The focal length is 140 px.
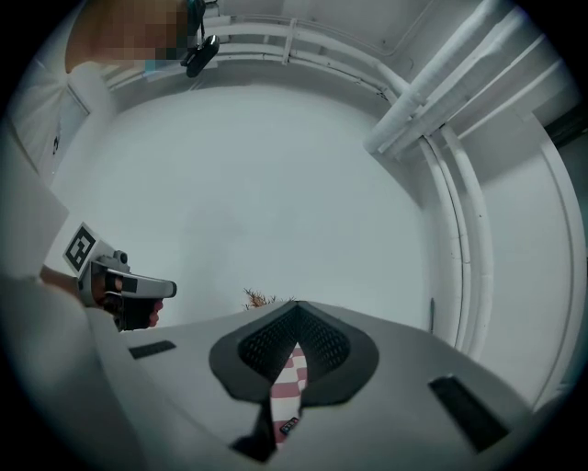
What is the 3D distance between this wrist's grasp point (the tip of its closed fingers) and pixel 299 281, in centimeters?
56.4

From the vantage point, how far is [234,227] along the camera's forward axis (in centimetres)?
62.7

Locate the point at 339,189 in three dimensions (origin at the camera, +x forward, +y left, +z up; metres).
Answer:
(0.803, -0.259, 0.271)

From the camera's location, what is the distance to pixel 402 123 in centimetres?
64.7

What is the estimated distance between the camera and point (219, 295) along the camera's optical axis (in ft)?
1.809

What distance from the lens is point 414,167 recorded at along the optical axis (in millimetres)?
991

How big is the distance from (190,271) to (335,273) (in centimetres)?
71.0

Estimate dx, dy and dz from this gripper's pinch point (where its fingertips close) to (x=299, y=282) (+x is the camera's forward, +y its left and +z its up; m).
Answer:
(0.536, -0.022, -0.182)

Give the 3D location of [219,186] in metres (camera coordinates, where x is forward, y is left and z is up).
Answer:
(0.648, 0.404, 0.247)

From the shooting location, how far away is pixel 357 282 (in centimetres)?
70.9

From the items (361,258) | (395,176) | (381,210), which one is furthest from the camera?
(395,176)

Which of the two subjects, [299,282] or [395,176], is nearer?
[299,282]

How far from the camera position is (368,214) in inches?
32.14

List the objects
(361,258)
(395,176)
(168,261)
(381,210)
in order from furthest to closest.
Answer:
(395,176) > (381,210) > (361,258) > (168,261)

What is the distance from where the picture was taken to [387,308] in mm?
723

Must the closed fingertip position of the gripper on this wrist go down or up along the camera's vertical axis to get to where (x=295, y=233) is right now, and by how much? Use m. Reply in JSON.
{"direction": "up", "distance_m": 0.056}

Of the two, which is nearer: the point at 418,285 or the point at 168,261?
the point at 168,261

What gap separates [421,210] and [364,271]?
87.0 cm

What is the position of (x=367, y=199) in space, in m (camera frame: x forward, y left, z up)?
(0.840, -0.460, 0.226)

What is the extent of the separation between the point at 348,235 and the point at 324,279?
0.279 meters

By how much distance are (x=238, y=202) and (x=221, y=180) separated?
0.164m

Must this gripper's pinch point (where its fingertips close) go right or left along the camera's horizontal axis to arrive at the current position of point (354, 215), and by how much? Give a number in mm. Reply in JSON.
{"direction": "right", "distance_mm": 348}

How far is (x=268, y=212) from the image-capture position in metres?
0.677

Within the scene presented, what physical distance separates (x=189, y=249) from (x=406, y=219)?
1402 mm

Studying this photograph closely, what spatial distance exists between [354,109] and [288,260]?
1580 mm

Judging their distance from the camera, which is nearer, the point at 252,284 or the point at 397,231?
the point at 252,284

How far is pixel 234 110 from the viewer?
2.526 feet
